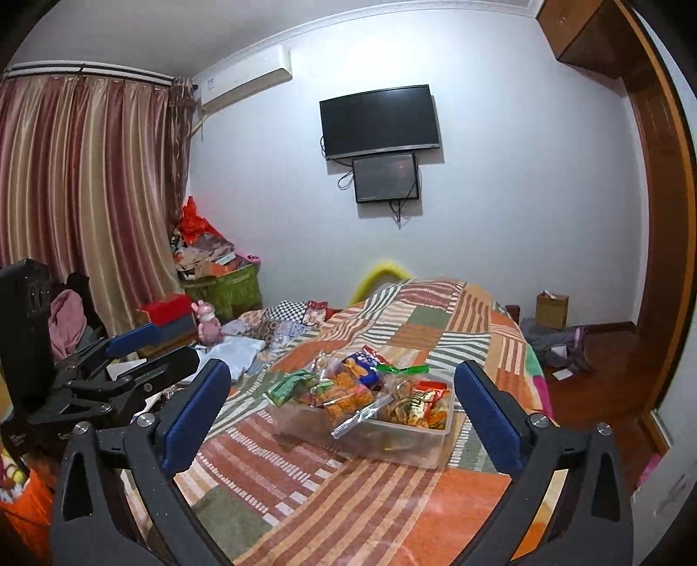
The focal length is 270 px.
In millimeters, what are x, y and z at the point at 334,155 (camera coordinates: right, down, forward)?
(-37, -841, 1559)

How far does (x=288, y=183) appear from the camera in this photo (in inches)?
69.83

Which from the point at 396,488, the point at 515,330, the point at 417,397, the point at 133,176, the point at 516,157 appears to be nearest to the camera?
the point at 396,488

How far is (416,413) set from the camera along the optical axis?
31.7 cm

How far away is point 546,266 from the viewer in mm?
1369

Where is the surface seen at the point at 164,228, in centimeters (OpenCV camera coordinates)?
(-130.9, -44.6, 166.1)

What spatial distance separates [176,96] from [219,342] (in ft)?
6.876

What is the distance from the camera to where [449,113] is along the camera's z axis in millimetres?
1300

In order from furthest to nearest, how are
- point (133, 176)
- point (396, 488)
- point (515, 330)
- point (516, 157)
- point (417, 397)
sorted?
1. point (133, 176)
2. point (516, 157)
3. point (515, 330)
4. point (417, 397)
5. point (396, 488)

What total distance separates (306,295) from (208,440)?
1.653 m

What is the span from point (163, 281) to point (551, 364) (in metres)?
2.567

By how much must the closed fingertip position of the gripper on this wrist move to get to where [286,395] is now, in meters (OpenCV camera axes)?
(-0.072, 0.103, 0.199)

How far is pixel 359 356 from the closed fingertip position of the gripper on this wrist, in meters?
0.284

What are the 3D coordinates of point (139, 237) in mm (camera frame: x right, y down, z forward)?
(-1410, -363, 1482)

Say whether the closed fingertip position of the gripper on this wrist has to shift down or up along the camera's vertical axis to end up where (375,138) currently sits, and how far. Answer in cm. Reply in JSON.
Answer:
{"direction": "up", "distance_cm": 94.5}

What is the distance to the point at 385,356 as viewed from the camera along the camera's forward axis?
1.811 ft

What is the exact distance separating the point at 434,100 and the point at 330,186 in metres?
0.904

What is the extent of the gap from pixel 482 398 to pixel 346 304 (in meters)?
1.828

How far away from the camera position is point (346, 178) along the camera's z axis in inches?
64.78

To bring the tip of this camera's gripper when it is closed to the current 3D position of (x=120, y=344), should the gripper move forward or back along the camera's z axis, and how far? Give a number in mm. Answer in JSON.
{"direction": "forward", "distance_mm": 39}

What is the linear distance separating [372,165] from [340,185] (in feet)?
0.876

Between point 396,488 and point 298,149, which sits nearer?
point 396,488

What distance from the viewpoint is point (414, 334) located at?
643 millimetres

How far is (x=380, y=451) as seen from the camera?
29.8cm

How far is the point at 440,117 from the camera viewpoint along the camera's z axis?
4.363 feet

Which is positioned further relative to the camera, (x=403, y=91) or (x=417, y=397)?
(x=403, y=91)
